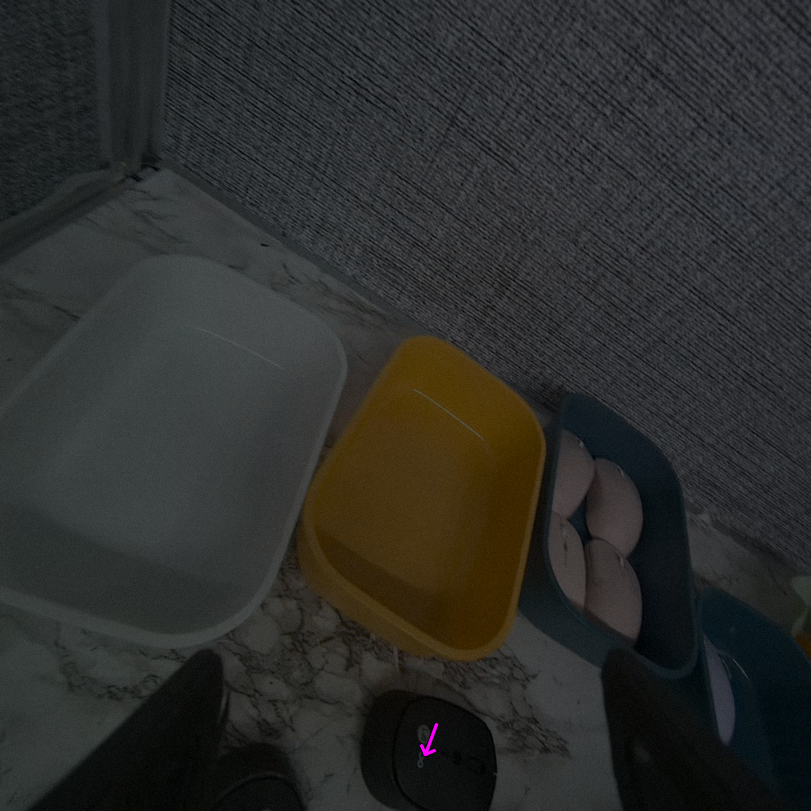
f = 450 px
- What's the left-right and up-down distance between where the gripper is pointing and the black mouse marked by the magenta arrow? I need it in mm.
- Pointing the fingers straight at the black mouse marked by the magenta arrow calls for a shift of 13 mm right and 202 mm down.
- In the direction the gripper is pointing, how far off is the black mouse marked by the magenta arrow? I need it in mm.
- Along where the gripper points, the separation between its tips and the black mouse marked by the magenta arrow is 92 mm.
